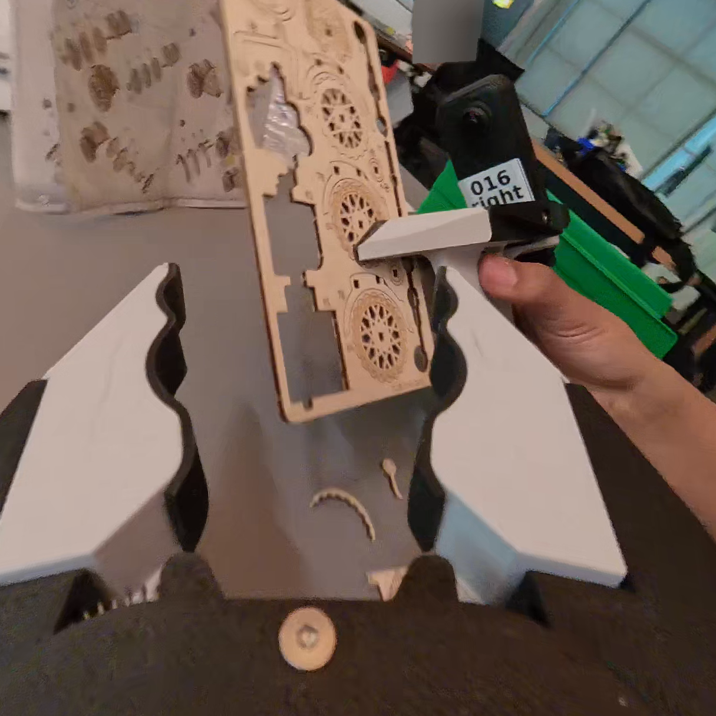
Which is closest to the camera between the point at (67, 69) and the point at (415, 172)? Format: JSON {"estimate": "point at (67, 69)"}
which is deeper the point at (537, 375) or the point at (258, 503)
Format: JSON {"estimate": "point at (258, 503)"}
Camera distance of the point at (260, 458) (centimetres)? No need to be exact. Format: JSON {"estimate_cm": 22}
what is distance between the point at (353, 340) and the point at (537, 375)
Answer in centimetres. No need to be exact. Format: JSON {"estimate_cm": 8}
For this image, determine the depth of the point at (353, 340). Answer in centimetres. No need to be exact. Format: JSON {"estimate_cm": 17}
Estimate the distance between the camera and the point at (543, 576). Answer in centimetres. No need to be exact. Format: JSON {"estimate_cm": 7}
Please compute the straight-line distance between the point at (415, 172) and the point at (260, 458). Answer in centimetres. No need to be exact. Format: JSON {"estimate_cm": 342}
